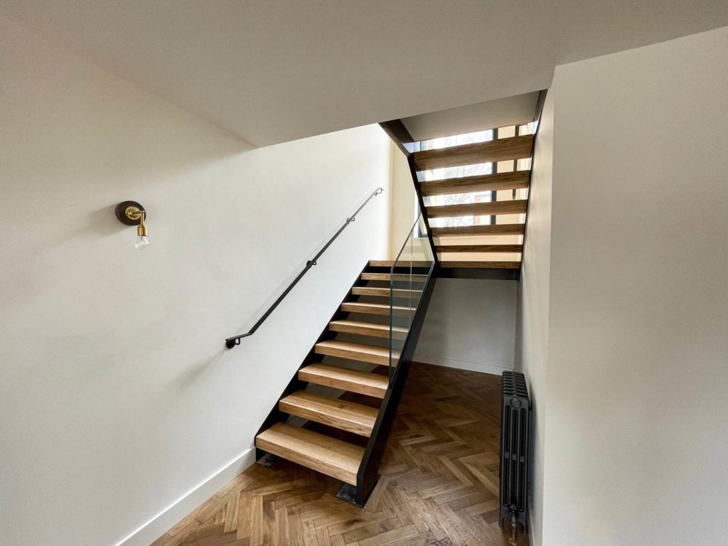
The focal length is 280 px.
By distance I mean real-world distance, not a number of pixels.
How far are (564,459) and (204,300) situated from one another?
206 centimetres

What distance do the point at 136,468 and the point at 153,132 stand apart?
174cm

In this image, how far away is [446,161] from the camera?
7.89ft

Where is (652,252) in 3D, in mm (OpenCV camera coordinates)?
(1138, -80, 1090)

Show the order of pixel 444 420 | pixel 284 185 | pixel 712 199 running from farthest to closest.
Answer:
pixel 444 420
pixel 284 185
pixel 712 199

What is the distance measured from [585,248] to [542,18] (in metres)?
0.85

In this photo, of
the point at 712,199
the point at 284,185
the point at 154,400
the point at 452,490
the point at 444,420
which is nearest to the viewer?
the point at 712,199

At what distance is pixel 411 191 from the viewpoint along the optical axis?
499 cm

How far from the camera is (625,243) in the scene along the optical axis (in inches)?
44.0

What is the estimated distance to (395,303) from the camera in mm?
2285

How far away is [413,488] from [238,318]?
5.65ft

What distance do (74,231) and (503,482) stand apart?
8.30ft

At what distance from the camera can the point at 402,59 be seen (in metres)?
1.11

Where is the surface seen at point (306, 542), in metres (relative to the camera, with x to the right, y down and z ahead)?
(-0.32, 1.50, 1.55)

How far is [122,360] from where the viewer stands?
1.36m

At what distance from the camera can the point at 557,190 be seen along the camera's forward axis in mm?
1196

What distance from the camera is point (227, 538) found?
1.56 m

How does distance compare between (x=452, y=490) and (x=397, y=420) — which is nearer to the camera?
(x=452, y=490)

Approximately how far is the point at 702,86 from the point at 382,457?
2.71 meters

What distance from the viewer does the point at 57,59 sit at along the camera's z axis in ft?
3.62

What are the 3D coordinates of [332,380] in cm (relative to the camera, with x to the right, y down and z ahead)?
(-28, 94, 241)

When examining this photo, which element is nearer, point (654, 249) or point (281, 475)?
point (654, 249)

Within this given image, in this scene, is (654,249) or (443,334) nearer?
(654,249)
